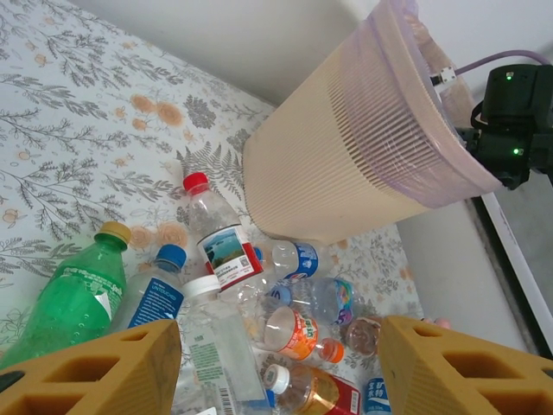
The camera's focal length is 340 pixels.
Question: If the blue label at (162, 300) stays put and the green bottle at (78, 303) is nudged so they touch, which way is the green bottle at (78, 303) nudged, left or right, as the camera sees it? Format: JSON
Answer: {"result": "right"}

Question: Say someone nudges the blue label at (162, 300) straight toward the middle of the picture. Would it slide right or left? Format: JSON
Answer: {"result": "right"}

Question: If a zoomed-in crop is centered on the blue bottle cap at (174, 254) and I want it on the green bottle at (78, 303) instead, which way do I slide the crop, left or right? Format: JSON
Answer: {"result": "left"}

Question: From the viewpoint of someone looking back toward the camera, is the blue bottle cap at (174, 254) on their left or right? Format: JSON
Answer: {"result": "right"}

Question: If the camera moved only as far as the green bottle at (78, 303) is away, would it still fall short of the red-capped bottle at (225, 248)? Format: JSON
Answer: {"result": "yes"}

